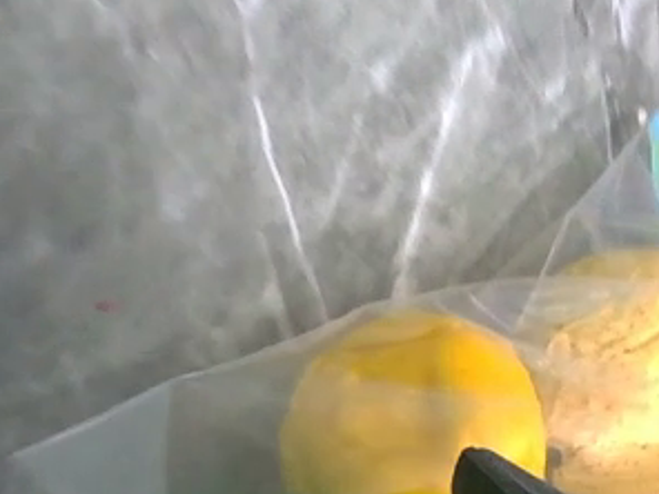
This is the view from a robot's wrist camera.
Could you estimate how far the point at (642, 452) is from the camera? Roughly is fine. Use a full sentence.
In this image, the depth of the point at (642, 452) is roughly 0.22 metres.
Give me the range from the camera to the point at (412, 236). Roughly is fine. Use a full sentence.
Seen from the camera, the point at (412, 236) lies at a depth of 0.26 metres.
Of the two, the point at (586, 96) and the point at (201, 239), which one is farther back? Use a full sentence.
Of the point at (586, 96) and the point at (201, 239), the one farther from the camera is the point at (586, 96).
